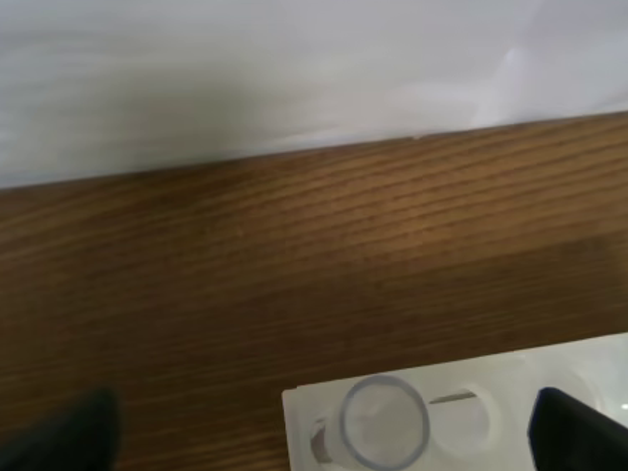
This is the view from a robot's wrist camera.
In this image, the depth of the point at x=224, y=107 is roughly 23.2 cm.
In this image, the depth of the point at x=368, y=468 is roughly 11.5 cm.
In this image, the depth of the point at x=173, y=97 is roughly 22.1 cm.
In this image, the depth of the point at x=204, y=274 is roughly 23.5 cm.
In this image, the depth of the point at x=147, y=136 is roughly 24.2 cm.
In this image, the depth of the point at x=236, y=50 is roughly 20.2 cm.
